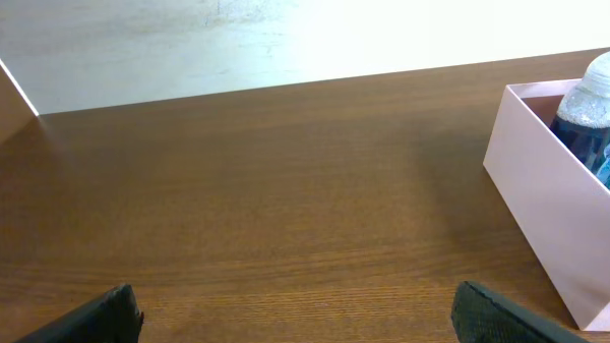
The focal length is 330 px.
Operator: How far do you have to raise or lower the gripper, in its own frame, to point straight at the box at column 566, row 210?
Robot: 4.4 cm down
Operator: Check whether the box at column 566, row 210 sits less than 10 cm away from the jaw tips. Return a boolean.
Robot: False
